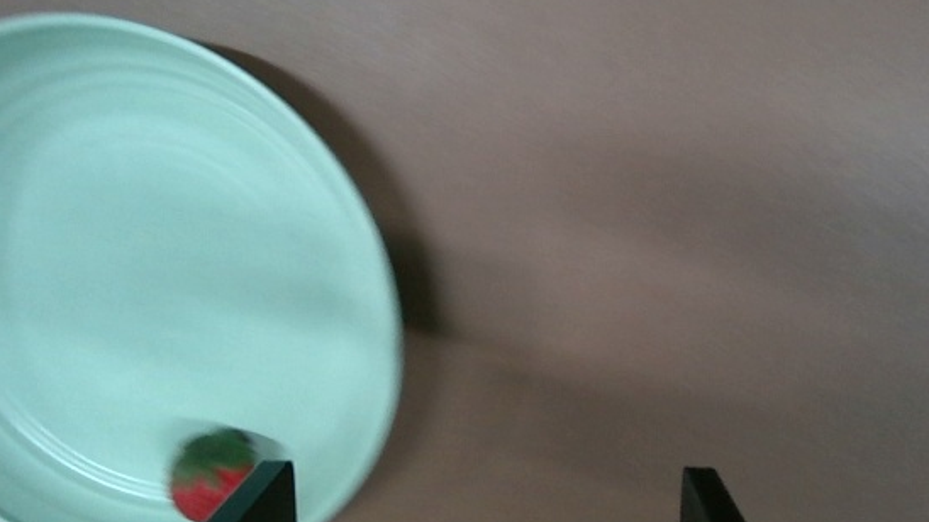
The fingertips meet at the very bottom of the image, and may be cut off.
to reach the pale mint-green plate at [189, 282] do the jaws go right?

No.

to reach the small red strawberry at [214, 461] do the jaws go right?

No.

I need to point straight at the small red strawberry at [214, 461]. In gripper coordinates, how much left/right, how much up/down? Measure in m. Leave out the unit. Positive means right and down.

(-0.106, 0.020)

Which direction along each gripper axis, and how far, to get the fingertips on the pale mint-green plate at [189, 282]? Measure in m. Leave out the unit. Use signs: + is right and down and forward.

(-0.114, -0.046, 0.078)

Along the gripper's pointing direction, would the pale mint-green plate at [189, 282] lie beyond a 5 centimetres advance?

Yes.

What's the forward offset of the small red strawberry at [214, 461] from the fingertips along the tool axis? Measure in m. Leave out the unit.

0.074

